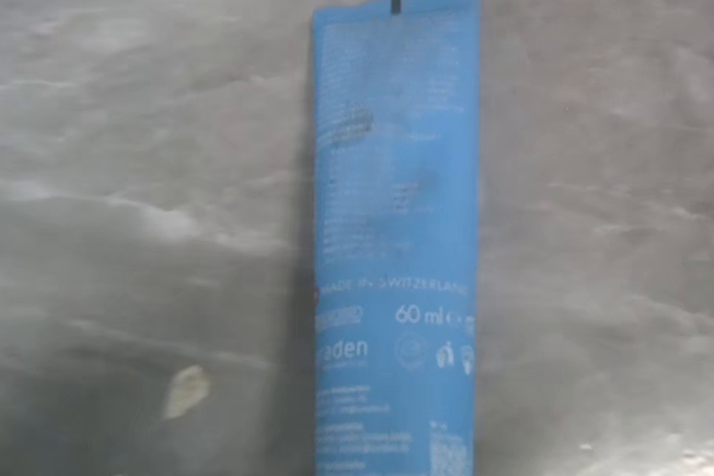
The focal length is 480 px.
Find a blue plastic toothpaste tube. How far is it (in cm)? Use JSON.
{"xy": [394, 48], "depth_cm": 10.9}
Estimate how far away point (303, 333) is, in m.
0.121
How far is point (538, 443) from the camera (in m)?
0.116
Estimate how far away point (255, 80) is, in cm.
13.2
